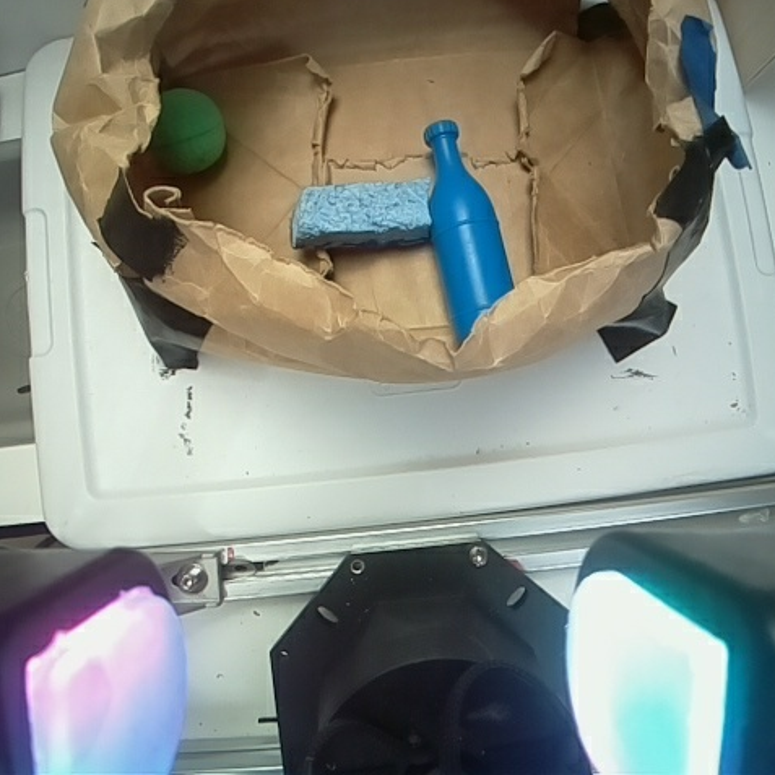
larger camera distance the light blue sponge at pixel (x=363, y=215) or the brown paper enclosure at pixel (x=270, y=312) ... light blue sponge
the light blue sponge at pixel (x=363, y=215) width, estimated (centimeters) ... 3
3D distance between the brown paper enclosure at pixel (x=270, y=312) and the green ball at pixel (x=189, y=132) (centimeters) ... 16
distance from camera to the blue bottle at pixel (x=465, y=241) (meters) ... 0.25
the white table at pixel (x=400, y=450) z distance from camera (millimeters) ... 278
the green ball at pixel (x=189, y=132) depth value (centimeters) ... 26
